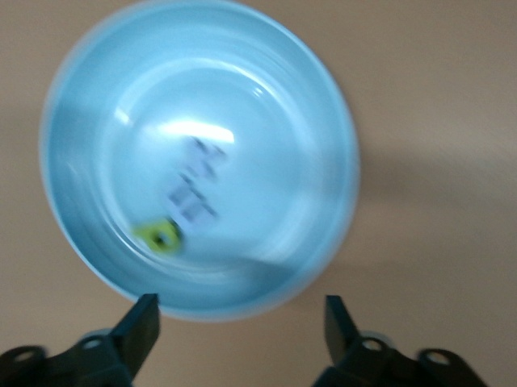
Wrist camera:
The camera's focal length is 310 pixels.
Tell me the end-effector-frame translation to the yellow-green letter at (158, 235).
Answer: It needs 62 mm to the left, 29 mm up and 60 mm forward.
